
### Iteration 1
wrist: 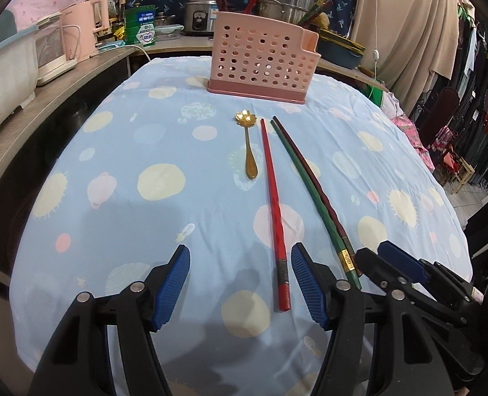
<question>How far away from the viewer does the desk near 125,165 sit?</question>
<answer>Roughly 18.2 centimeters.</answer>
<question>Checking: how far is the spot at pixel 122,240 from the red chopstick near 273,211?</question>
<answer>13.1 centimeters</answer>
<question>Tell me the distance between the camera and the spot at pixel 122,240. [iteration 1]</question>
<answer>Maybe 13.7 centimeters.</answer>
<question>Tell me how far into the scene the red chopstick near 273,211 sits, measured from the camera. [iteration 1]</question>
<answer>Looks like 17.6 centimeters.</answer>

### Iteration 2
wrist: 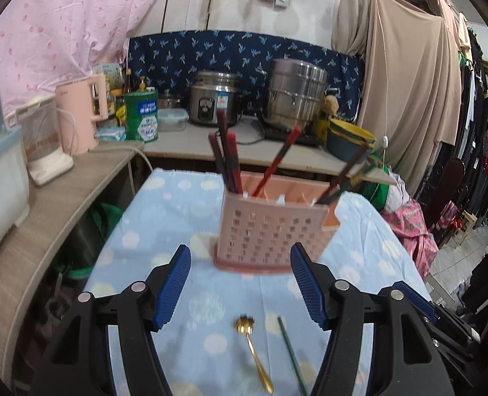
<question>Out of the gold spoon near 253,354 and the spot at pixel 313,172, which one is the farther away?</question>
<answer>The more distant is the spot at pixel 313,172.</answer>
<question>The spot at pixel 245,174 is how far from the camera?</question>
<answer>Around 28.2 centimeters.</answer>
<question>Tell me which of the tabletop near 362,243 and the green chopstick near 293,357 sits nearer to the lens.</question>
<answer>The green chopstick is in front.</answer>
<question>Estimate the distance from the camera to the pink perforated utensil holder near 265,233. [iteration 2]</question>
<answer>It's 26.4 centimeters away.</answer>

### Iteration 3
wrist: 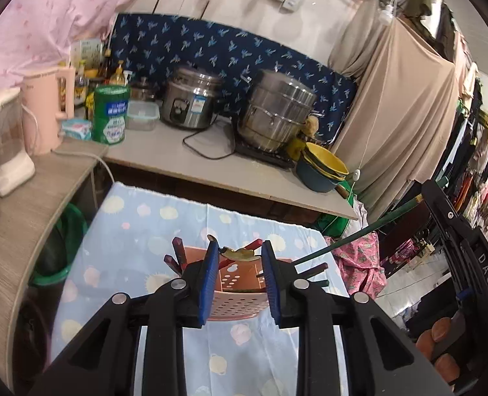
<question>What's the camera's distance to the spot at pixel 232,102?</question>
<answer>Depth: 103.0 centimeters.</answer>
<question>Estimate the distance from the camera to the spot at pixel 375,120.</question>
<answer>89.3 centimeters from the camera.</answer>
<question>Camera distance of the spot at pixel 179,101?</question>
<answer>Estimated at 70.3 centimeters.</answer>

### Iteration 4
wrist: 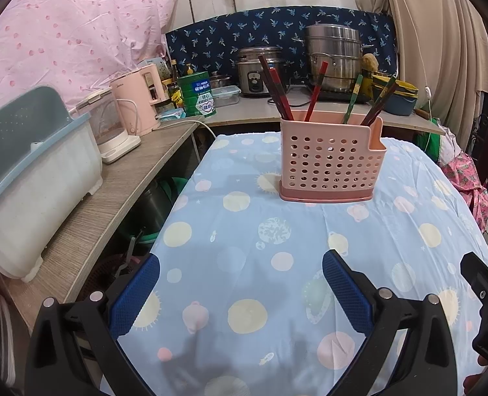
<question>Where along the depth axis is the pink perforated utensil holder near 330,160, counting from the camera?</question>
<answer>About 28.6 centimeters.</answer>
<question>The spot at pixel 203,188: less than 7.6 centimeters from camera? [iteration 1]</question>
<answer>no</answer>
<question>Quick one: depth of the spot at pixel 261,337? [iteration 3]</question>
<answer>It's 32.5 centimeters away.</answer>
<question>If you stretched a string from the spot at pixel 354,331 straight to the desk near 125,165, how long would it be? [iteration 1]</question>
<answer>About 22.4 centimeters.</answer>
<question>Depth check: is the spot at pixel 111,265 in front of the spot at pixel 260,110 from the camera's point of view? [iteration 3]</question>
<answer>yes</answer>
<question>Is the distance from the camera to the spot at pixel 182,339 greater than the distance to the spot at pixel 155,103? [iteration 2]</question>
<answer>no</answer>
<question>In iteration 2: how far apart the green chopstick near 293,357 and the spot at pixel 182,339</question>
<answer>roughly 14.7 centimeters</answer>
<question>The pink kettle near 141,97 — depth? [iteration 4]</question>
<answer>Maybe 56.3 centimeters.</answer>
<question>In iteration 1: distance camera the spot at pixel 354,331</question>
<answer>4.9 centimeters from the camera.</answer>
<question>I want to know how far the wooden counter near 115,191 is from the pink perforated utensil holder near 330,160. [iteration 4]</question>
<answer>Estimated: 42.4 centimeters.</answer>
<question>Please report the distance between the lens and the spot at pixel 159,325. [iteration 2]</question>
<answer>About 6.1 centimeters from the camera.</answer>
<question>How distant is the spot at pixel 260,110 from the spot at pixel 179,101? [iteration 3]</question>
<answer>I'd say 32.8 centimeters.</answer>
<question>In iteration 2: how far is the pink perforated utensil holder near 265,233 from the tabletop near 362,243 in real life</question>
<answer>It's about 29.8 centimeters.</answer>
